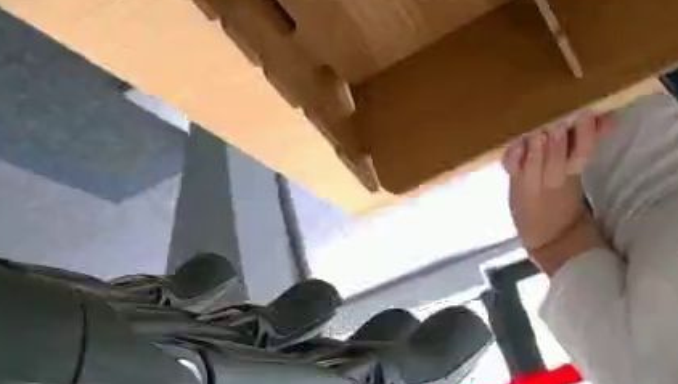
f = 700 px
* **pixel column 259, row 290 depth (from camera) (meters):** 1.37
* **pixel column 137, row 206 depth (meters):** 2.20
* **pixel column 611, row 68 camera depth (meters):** 0.28
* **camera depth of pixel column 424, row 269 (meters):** 3.30
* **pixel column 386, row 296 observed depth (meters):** 3.35
